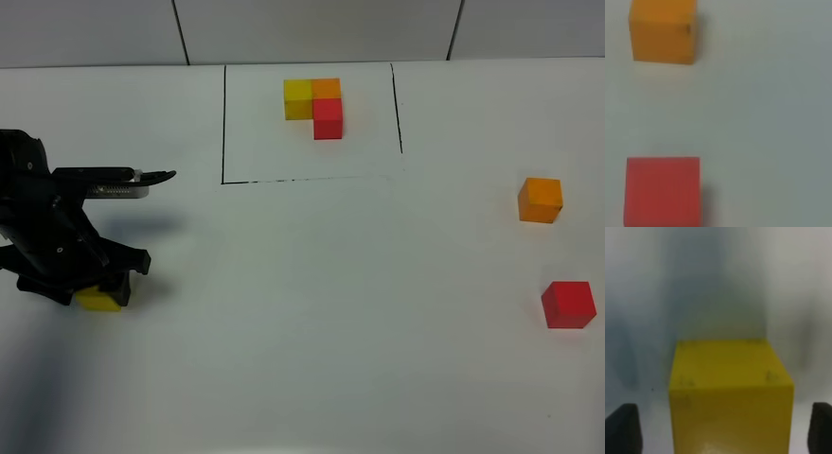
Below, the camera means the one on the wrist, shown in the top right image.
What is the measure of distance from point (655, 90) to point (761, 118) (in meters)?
0.073

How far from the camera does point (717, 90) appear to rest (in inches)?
18.40

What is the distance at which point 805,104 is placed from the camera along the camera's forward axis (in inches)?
18.16

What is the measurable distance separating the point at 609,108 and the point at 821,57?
15.0 cm

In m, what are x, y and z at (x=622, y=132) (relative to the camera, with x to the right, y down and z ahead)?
(-0.060, 0.012, 0.442)

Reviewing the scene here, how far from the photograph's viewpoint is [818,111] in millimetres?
458

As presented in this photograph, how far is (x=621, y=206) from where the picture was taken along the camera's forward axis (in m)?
0.408

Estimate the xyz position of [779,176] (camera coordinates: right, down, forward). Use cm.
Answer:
(3.7, 3.8, 42.4)

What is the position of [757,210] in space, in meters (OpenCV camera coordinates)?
(0.023, 0.057, 0.409)

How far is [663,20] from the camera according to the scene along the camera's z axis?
17.73 inches

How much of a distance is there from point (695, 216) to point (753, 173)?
0.074 m

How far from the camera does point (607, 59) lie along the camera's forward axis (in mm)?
482

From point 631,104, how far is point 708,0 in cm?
11.1

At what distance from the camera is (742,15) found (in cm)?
51.3

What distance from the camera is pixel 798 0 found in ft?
1.721

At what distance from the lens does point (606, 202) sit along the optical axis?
40.9 centimetres

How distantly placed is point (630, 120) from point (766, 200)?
0.339ft
